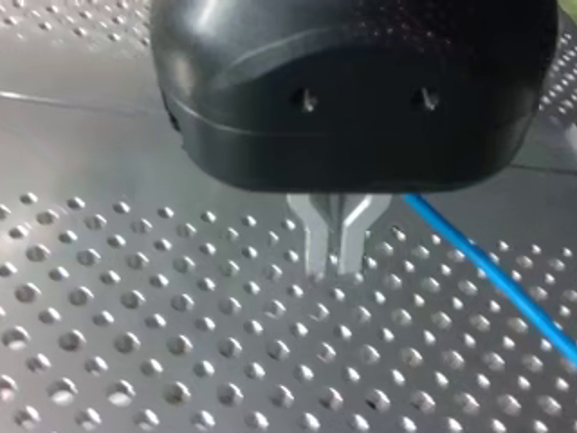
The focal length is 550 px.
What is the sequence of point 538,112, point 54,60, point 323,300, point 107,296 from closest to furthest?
point 107,296 → point 323,300 → point 54,60 → point 538,112

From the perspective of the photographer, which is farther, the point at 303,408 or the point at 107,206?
the point at 107,206

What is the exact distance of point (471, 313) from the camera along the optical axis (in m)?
0.262

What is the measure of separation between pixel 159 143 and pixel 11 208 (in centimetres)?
8.1

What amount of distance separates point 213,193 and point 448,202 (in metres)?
0.134

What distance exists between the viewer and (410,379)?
0.756ft

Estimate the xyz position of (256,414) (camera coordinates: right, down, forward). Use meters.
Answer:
(-0.012, 0.075, 0.206)

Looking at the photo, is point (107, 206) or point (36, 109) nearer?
point (107, 206)

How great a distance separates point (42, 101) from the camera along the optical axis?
0.295 metres

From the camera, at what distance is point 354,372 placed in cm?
22.7

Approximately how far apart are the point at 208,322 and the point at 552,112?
1.030 ft

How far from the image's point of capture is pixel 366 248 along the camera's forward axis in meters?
0.276

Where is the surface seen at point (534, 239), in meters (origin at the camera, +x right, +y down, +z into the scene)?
(0.139, 0.013, 0.309)

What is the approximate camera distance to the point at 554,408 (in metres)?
0.238

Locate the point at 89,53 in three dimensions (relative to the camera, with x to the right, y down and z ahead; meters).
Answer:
(-0.118, -0.097, 0.330)

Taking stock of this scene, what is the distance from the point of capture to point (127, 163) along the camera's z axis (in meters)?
0.278

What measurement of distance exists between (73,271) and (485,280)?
198mm

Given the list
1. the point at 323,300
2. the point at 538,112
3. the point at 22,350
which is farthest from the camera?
the point at 538,112

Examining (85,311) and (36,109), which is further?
(36,109)

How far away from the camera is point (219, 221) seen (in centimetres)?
26.6

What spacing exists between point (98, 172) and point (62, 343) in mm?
93

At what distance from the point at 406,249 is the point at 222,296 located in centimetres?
10.1

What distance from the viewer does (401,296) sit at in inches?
10.22
